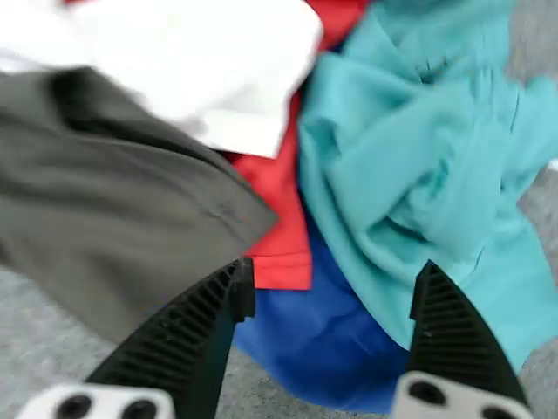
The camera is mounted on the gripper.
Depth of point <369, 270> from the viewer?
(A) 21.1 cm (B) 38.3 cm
(A)
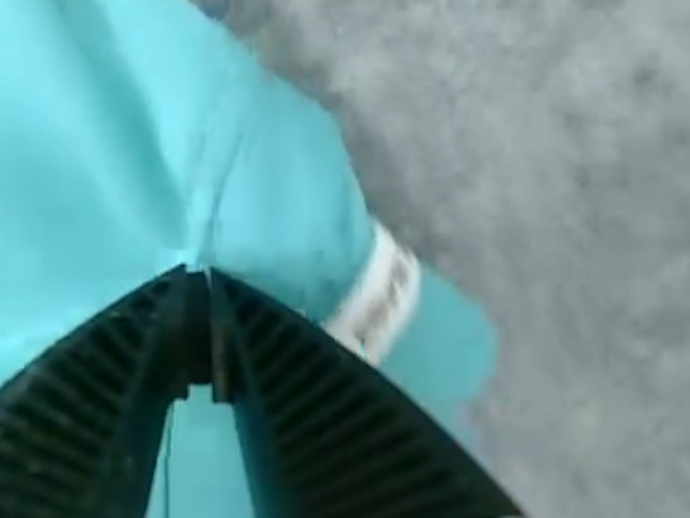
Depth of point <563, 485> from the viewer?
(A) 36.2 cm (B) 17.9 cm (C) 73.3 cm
(B)
